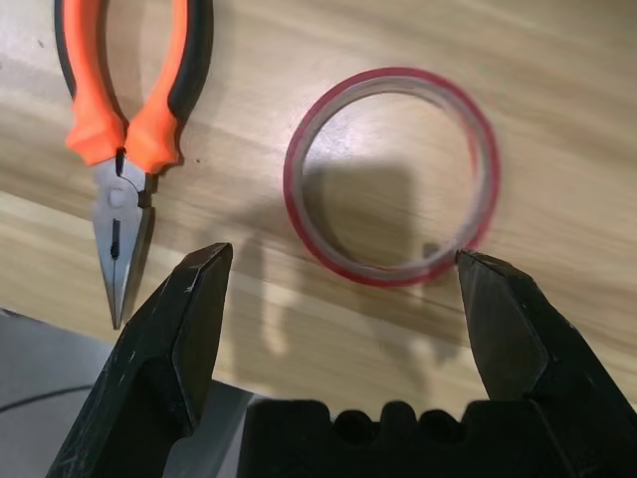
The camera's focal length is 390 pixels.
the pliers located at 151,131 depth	166 mm.
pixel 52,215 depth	185 mm.
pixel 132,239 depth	175 mm.
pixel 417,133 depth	177 mm.
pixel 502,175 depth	179 mm.
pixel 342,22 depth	170 mm.
